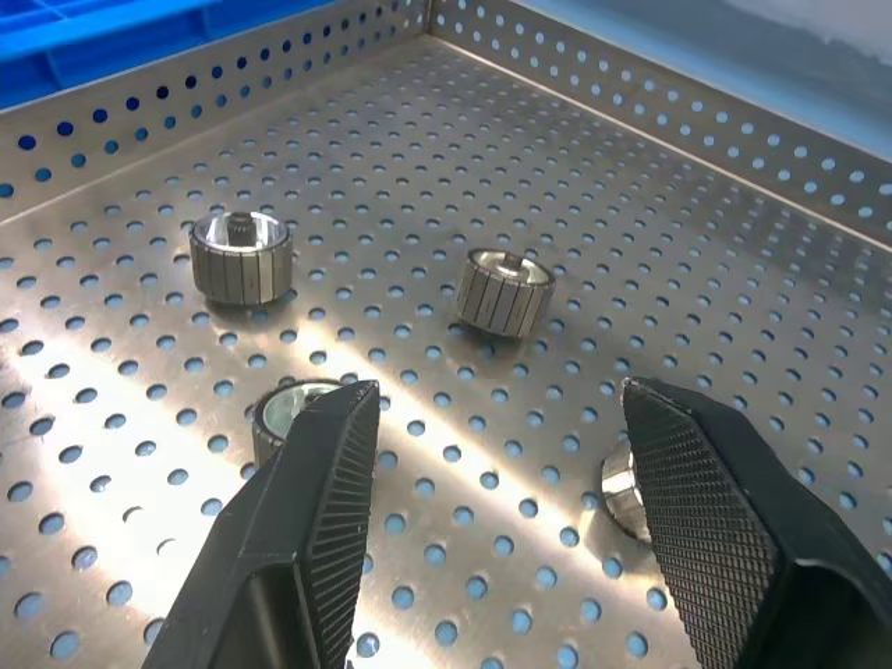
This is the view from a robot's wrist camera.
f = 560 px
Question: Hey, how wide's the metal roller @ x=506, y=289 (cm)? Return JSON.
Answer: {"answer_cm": 3.5}

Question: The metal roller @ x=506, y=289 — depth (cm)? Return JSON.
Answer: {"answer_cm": 21.1}

